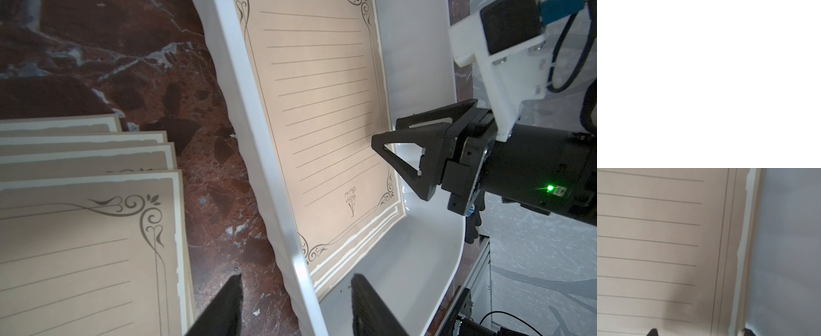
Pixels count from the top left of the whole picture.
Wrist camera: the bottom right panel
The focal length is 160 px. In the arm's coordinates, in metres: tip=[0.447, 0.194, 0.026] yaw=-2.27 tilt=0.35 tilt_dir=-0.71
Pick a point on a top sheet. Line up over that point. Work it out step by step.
Top sheet: pixel (603, 227)
Where the gripper would land: (700, 328)
Error right in the image ≈ -0.059 m
Error up in the image ≈ 0.061 m
Image right, in the arm's axes = (cos(yaw), sin(yaw)) = (cos(-2.27), sin(-2.27)) = (-0.644, -0.765)
Image up, in the arm's axes = (-sin(yaw), cos(yaw)) = (0.765, -0.644)
Move = error right × image right + error up × image up = -0.059 × (-0.644, -0.765) + 0.061 × (0.765, -0.644) = (0.085, 0.006) m
Target = tip + move = (0.447, 0.194) + (0.085, 0.006) = (0.532, 0.200) m
Distance to move = √(0.085² + 0.006²) = 0.085 m
Lined up before the move (within 0.02 m)? 0.085 ≥ 0.02, so no
